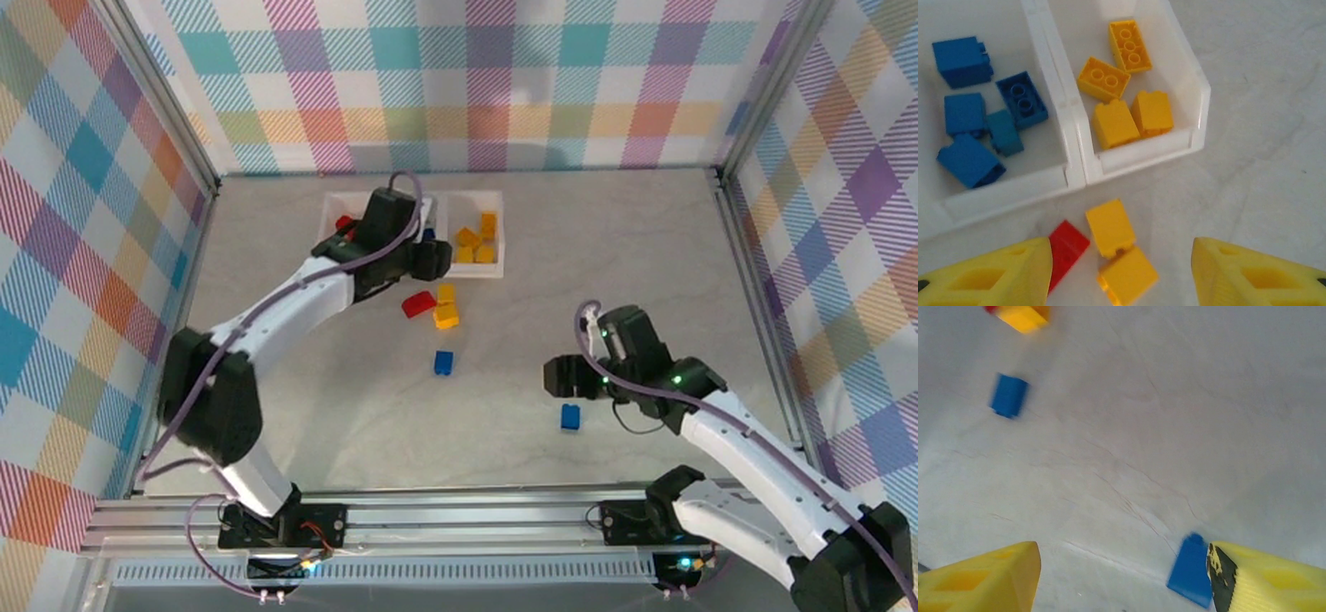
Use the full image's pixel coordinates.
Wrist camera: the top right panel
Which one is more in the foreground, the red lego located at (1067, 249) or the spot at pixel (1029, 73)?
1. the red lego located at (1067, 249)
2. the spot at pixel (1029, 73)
1.
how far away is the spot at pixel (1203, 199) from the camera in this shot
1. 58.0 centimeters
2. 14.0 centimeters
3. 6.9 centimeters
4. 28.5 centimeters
4.
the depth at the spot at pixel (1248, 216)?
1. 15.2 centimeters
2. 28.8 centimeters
2.
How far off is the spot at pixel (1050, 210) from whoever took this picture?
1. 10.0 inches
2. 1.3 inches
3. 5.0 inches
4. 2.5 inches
1.
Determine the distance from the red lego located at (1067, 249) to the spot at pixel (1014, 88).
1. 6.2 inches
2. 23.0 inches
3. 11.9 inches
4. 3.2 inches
1.
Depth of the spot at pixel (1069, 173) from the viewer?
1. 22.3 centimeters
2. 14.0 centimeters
1.
